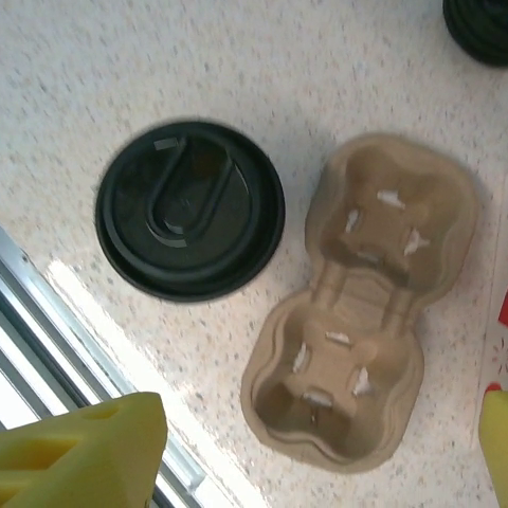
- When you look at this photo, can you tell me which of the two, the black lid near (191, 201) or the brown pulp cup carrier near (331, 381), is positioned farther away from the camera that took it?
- the brown pulp cup carrier
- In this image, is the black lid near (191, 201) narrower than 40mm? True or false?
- false
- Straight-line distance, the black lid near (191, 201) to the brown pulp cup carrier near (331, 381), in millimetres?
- approx. 170mm
